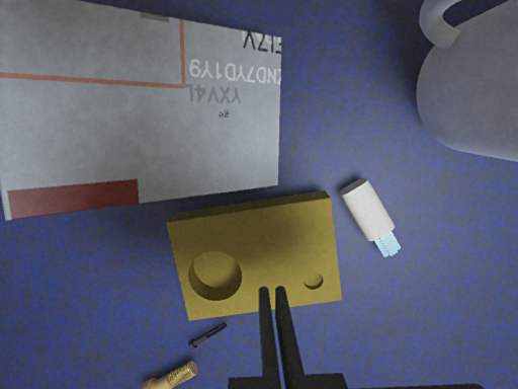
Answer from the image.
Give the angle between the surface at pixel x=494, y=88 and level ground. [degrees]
90
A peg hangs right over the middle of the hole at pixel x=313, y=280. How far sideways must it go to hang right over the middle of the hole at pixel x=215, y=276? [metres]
0.060
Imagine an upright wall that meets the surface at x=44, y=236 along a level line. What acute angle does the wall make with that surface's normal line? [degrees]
0
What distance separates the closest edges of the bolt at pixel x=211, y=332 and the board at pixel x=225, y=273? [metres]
0.015
